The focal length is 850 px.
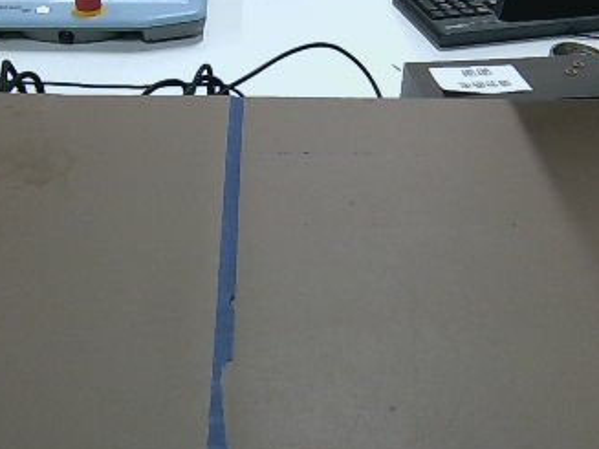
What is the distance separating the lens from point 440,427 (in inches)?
15.37

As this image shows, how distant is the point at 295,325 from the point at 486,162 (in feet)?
0.676

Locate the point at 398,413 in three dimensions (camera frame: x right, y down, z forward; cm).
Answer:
(4.6, 8.8, 39.6)

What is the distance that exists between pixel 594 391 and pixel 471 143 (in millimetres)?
225

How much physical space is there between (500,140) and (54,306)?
326 mm

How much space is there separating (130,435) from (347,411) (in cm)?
9.9

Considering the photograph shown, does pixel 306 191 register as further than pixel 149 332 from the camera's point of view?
Yes

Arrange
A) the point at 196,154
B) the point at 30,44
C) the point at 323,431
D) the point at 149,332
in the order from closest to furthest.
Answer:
the point at 323,431 → the point at 149,332 → the point at 196,154 → the point at 30,44

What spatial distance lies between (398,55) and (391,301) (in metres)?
0.521

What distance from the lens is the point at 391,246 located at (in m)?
0.495

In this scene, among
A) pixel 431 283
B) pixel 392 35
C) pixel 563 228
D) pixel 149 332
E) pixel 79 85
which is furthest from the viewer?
pixel 392 35

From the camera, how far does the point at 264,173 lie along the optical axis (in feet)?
1.806

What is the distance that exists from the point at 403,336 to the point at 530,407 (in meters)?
0.072

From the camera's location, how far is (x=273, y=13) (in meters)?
0.996

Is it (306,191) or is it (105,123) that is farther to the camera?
(105,123)

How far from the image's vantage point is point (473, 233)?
50.8 cm

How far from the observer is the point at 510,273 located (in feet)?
1.574

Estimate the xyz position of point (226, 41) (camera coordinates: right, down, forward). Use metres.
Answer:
(-0.081, -0.203, 0.932)

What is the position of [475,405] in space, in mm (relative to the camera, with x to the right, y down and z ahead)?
(83, 86, 402)

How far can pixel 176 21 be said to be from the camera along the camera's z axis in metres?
0.912

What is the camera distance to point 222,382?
407 mm

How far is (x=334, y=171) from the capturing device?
1.823 ft

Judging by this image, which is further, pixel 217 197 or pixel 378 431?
pixel 217 197
